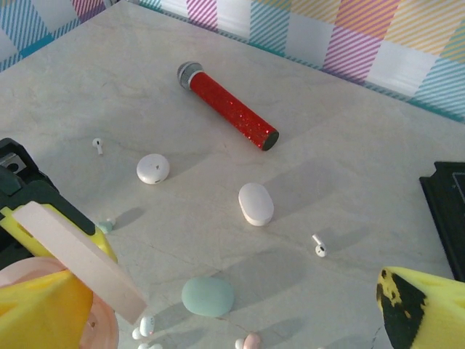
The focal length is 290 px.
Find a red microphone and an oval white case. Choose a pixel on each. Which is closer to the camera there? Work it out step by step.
Red microphone: pixel (192, 78), depth ≈ 50.1 cm
Oval white case: pixel (256, 201), depth ≈ 38.2 cm
Comparison: 38.2 < 50.1
Closer: oval white case
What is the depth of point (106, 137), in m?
0.488
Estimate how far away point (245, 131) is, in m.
0.453
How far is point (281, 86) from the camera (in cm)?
54.0
